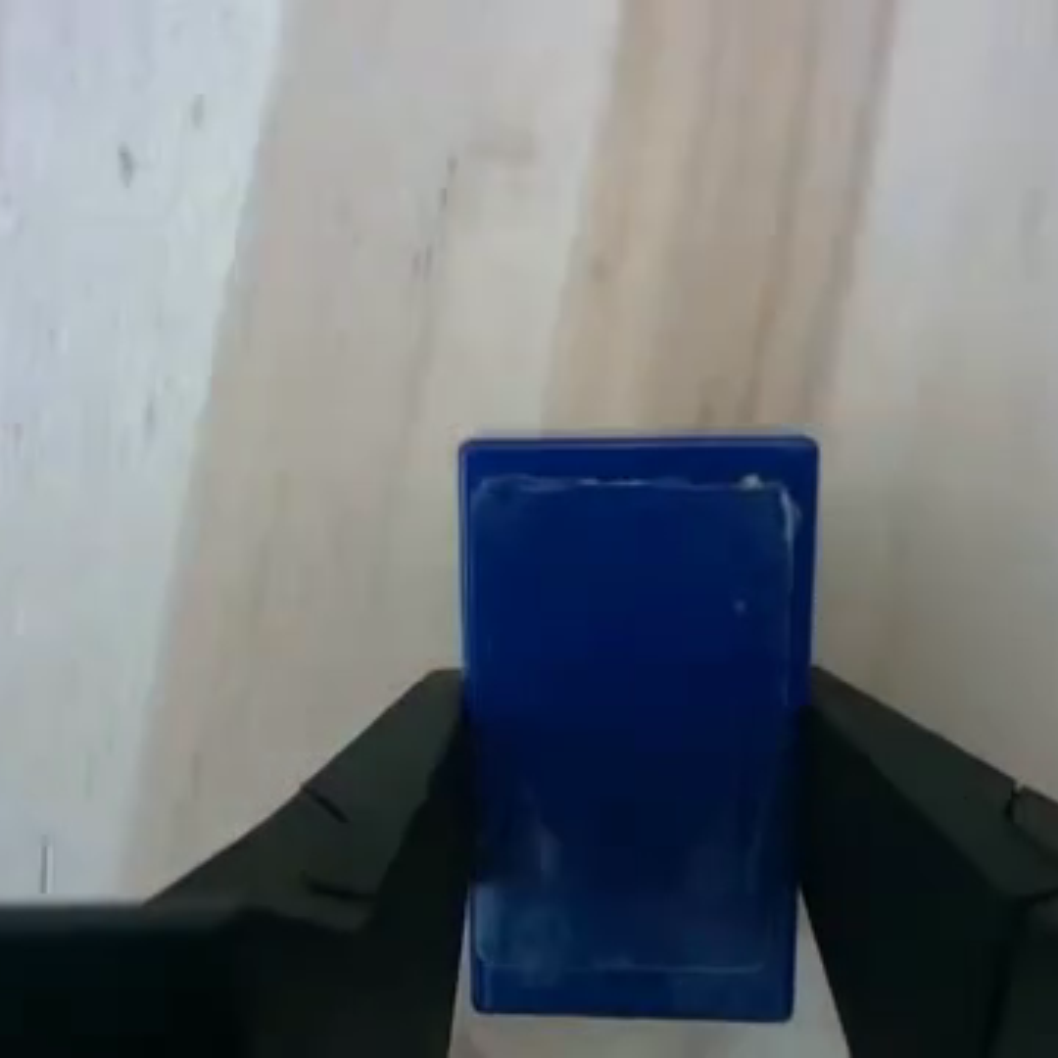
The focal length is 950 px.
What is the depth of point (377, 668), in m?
0.119
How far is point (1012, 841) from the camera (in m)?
0.065
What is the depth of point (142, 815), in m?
0.122
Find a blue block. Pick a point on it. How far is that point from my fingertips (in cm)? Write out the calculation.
Where the fingertips would meet: at (637, 703), depth ~ 11.0 cm
Blue block: at (636, 533), depth ~ 8.8 cm
Ahead = object depth - fingertip depth = 8.8 - 11.0 = -2.2 cm
Right of the fingertips ~ -0.2 cm
Down from the fingertips ~ -1.9 cm
Distance = sqrt(ahead**2 + right**2 + down**2) = sqrt((-2.2)**2 + (-0.2)**2 + (-1.9)**2) = 2.9 cm
